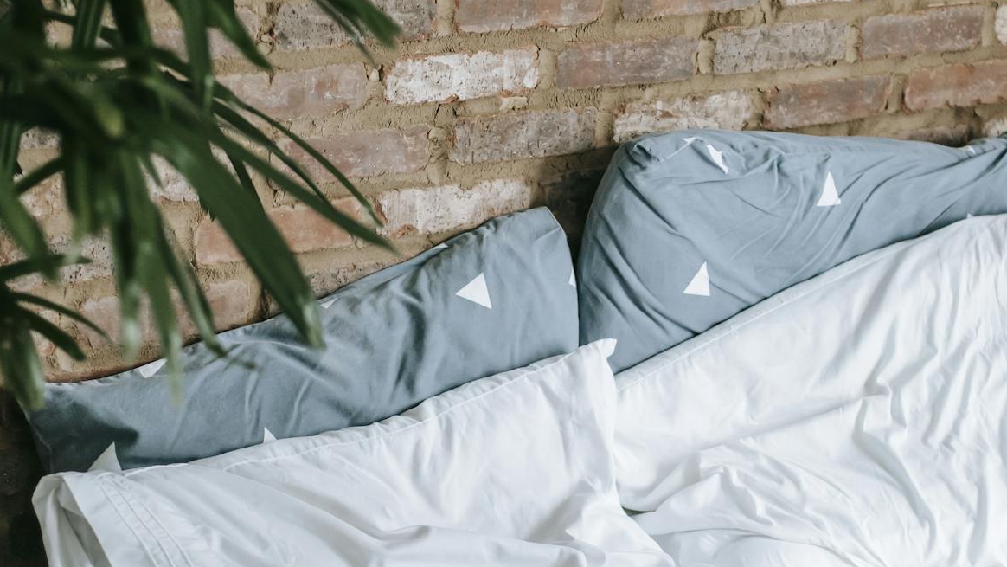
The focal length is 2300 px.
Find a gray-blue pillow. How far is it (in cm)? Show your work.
Location: (353, 362)
Opposite edges: (40, 457), (571, 277)
Size in the image = √((571 - 40)² + (457 - 277)²) = 561 px
True size ≈ 68.3 cm
Depth = focal length × true size / size in the image = 2300 × 68.3 / 561 = 280.0 cm
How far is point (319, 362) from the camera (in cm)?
276.8
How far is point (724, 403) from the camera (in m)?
2.957
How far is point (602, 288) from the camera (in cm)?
295.0
